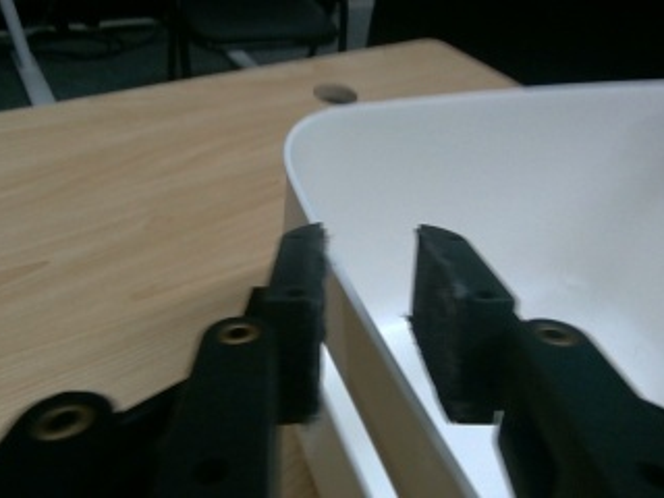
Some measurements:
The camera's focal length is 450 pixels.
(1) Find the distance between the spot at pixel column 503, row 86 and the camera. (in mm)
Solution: 577 mm
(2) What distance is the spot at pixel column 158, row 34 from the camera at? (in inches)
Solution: 76.8 in
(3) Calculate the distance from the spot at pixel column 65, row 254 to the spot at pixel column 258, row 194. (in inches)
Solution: 5.6 in
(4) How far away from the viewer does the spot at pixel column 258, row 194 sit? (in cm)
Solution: 35.8 cm
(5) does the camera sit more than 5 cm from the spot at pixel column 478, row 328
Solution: yes
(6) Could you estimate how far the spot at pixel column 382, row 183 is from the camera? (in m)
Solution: 0.217 m
